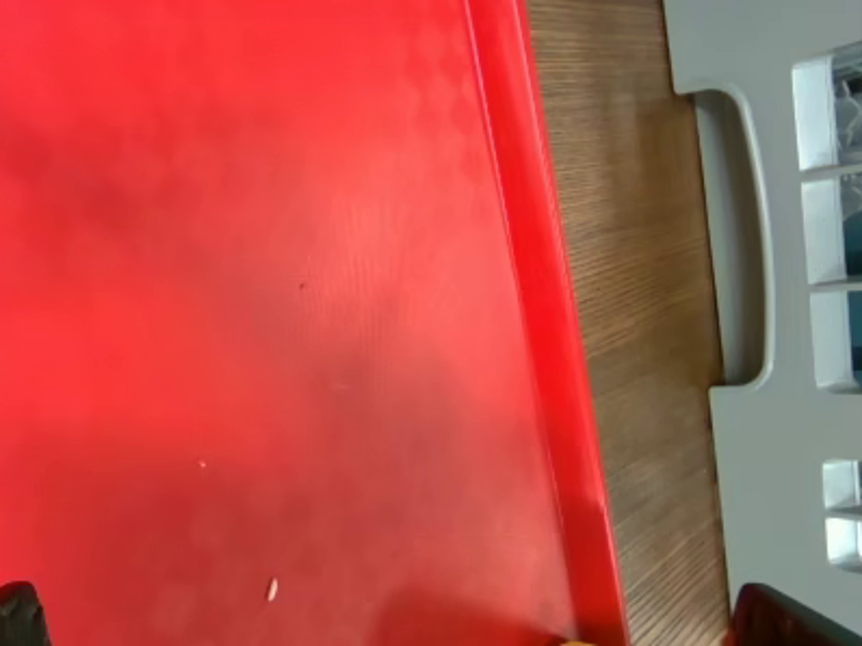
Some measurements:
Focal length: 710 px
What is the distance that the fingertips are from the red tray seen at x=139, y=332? Close to 11.9 cm.
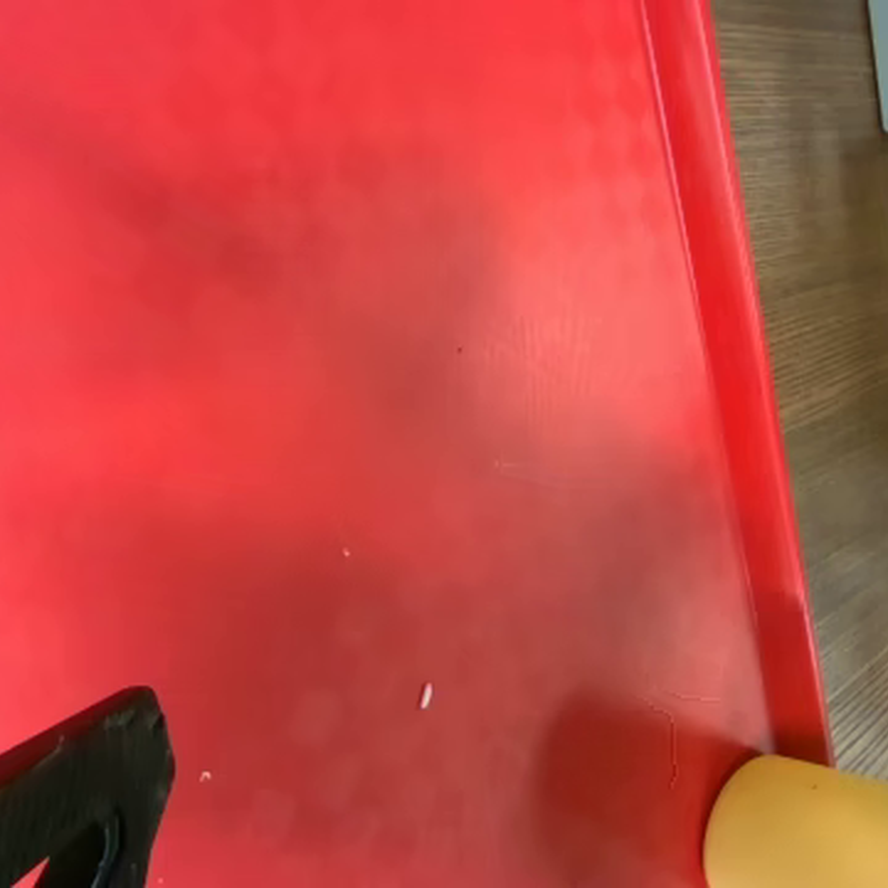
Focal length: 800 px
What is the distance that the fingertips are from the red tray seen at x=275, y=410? Close to 11.9 cm.
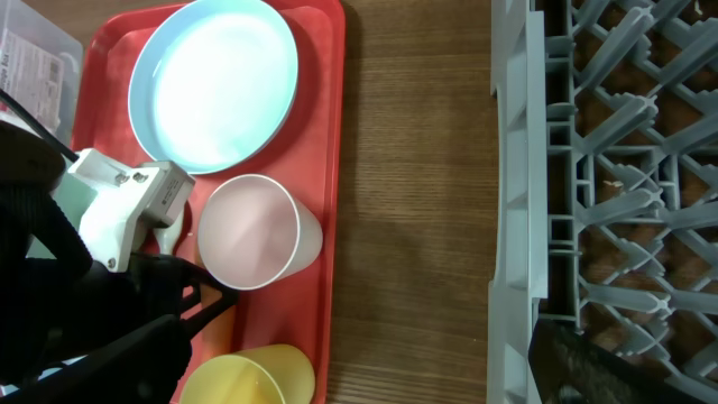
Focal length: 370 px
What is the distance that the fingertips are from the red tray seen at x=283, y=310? Close to 23.4 cm.
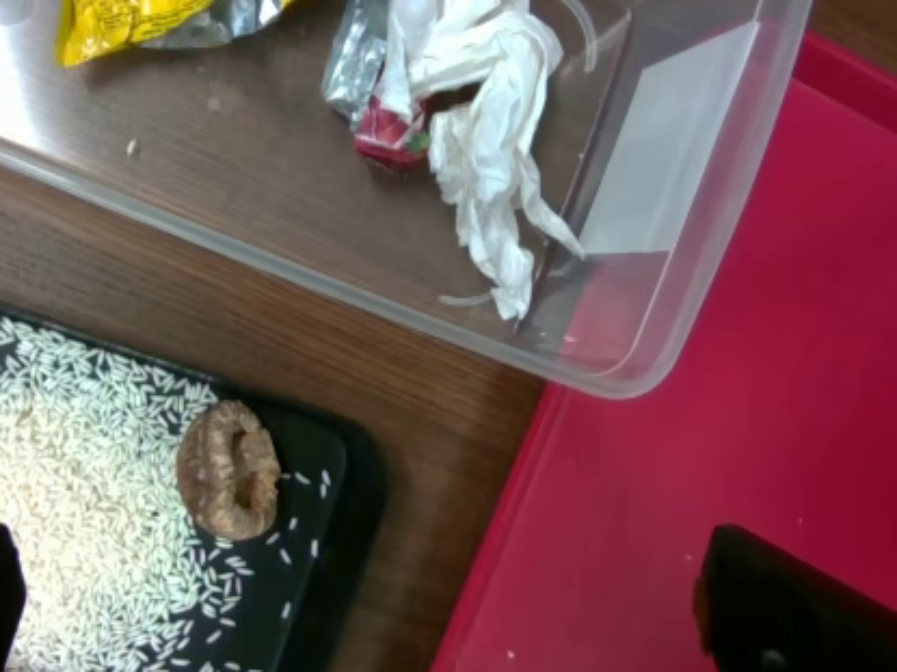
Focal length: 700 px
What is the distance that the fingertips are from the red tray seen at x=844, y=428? Close to 31.8 cm.
